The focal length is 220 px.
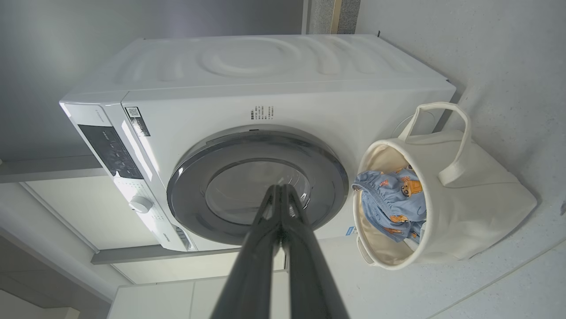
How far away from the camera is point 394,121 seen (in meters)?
0.51

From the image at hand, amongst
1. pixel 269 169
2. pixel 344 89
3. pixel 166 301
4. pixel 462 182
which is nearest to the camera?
pixel 462 182

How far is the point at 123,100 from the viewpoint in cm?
41.3

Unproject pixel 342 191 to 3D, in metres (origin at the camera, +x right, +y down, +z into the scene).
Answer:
(0.168, 0.090, 0.597)

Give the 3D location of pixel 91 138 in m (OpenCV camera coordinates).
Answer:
(-0.409, -0.044, 0.461)

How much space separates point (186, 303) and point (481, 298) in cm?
235.4

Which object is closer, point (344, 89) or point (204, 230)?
point (344, 89)

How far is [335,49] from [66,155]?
2.01 m

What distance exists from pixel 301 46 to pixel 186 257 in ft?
8.20

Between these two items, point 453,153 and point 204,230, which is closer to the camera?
point 453,153

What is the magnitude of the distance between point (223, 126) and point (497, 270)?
25.84 inches

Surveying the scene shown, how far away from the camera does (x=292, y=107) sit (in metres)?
0.45

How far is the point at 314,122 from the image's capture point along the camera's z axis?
19.13 inches

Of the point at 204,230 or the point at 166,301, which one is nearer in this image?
the point at 204,230

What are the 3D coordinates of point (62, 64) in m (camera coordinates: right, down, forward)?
(-1.223, -0.532, 1.164)

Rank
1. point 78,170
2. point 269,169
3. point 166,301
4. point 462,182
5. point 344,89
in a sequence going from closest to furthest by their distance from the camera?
point 462,182 → point 344,89 → point 269,169 → point 78,170 → point 166,301

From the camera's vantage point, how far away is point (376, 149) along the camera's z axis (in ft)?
1.72

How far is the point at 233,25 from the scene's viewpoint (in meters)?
1.15

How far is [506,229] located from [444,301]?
1.144 ft

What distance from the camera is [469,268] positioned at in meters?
0.50

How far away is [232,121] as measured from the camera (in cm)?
45.5

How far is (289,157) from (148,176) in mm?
355

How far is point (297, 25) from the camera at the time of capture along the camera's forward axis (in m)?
1.20
